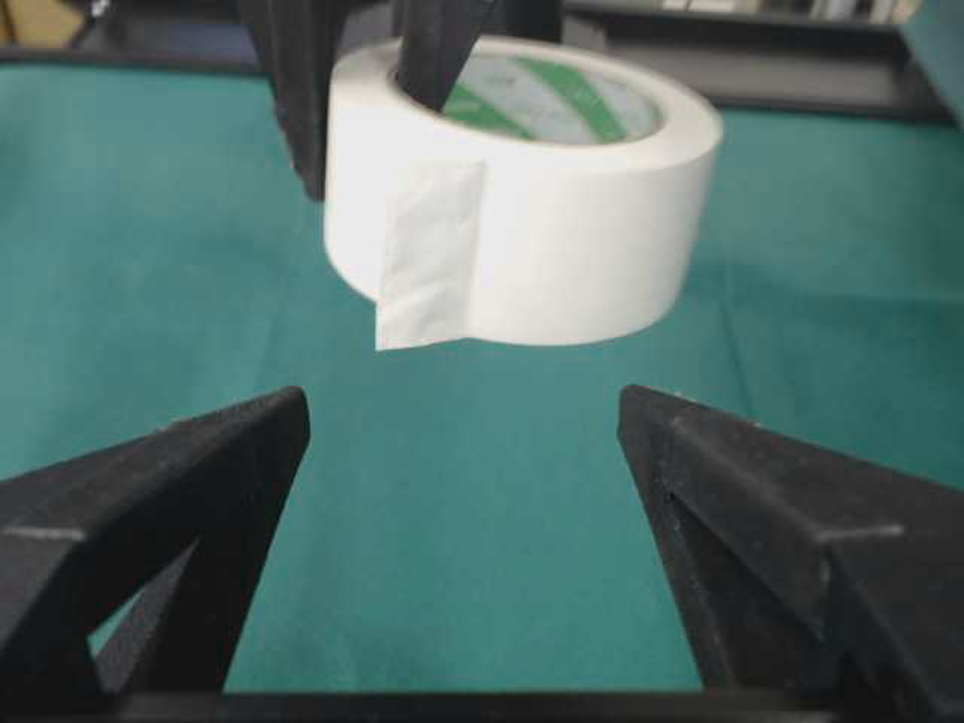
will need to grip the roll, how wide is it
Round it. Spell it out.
nine centimetres
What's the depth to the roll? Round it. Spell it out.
twenty-two centimetres
